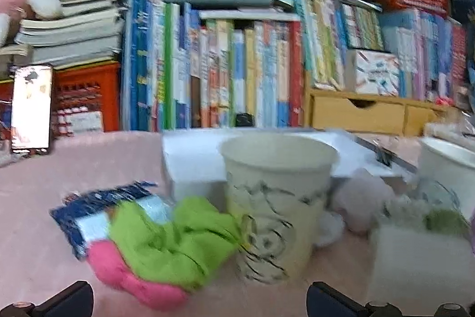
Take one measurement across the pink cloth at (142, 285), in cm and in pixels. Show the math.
True span ≈ 6.0 cm
Endpoints: (88, 249), (174, 307)
Span in pixels = √((174 − 88)² + (307 − 249)²) = 104 px
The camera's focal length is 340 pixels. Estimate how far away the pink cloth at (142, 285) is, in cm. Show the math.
Depth = focal length × true span ÷ span in pixels = 340 × 6.0 ÷ 104 = 19.6 cm
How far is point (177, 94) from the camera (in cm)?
62.8
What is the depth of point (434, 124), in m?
0.612
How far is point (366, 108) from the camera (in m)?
0.635
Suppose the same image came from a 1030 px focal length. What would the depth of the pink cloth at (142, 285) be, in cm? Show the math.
Depth = focal length × true span ÷ span in pixels = 1030 × 6.0 ÷ 104 = 59.4 cm
